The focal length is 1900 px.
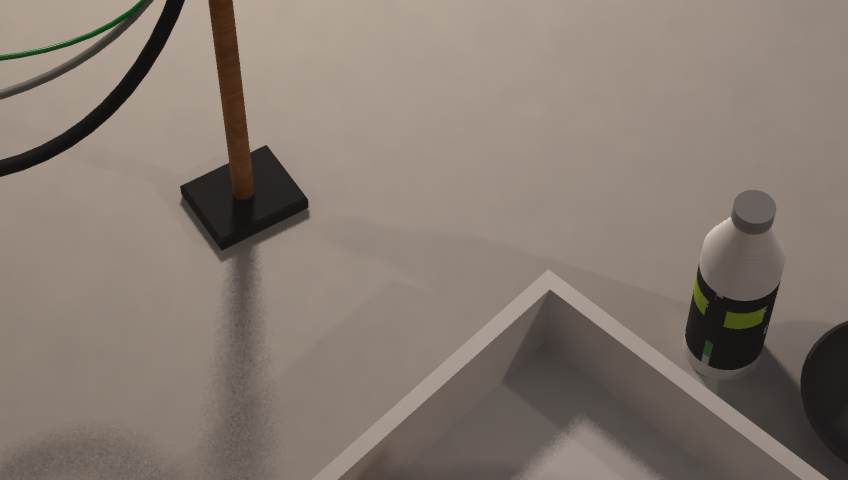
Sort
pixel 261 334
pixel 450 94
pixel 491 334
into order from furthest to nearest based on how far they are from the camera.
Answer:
pixel 450 94, pixel 261 334, pixel 491 334

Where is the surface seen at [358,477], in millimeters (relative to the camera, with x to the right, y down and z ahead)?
(-47, 169, 1354)

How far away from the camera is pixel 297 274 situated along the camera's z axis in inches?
59.95

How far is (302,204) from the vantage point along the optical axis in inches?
61.10

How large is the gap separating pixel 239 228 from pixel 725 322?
0.400 metres

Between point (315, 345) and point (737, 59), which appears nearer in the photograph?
point (315, 345)

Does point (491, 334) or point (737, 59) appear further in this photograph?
point (737, 59)

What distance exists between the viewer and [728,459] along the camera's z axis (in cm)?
138.5

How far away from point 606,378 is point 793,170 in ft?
0.904

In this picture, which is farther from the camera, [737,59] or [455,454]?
[737,59]

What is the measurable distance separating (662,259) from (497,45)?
10.43 inches

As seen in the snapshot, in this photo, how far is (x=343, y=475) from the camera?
4.366ft

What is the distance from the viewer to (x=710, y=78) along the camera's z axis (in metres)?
1.647

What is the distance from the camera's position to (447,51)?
166.5 centimetres

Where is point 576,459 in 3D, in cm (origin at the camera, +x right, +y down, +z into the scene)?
(11.4, 16.4, 141.9)

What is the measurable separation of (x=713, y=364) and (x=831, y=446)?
0.378ft

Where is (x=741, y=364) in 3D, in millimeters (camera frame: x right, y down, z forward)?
(242, 95, 1448)

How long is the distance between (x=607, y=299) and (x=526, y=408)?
0.405ft

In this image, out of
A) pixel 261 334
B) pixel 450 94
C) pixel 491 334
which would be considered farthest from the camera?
pixel 450 94

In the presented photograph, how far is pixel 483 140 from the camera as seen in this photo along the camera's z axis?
63.20 inches

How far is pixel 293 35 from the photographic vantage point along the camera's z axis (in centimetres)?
167.6

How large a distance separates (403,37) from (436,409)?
0.416m

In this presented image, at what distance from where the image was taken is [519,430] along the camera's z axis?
1.434 m
